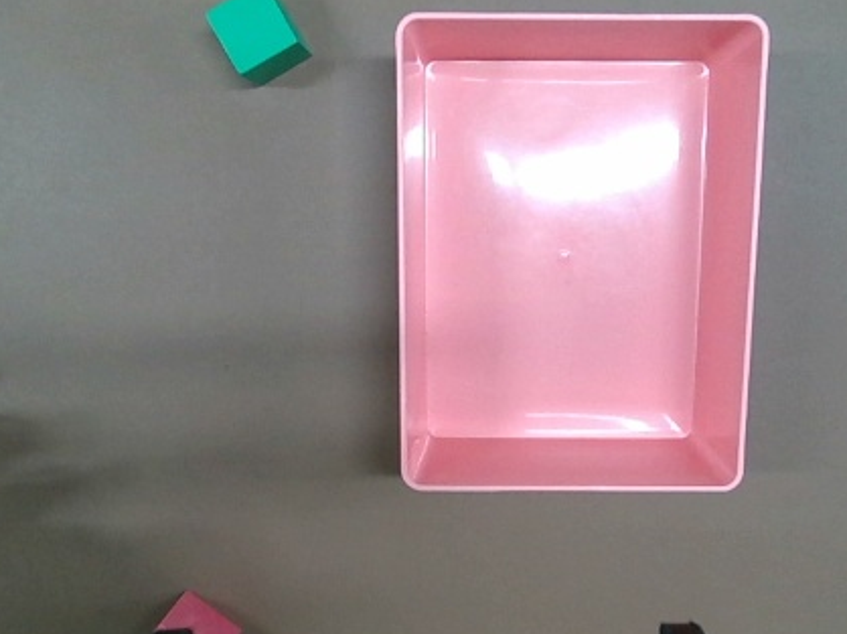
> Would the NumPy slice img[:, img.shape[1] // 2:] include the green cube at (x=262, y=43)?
no
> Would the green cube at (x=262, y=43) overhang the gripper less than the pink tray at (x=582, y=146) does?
yes
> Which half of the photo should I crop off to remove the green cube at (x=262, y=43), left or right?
left
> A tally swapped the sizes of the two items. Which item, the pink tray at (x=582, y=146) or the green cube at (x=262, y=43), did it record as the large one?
the green cube
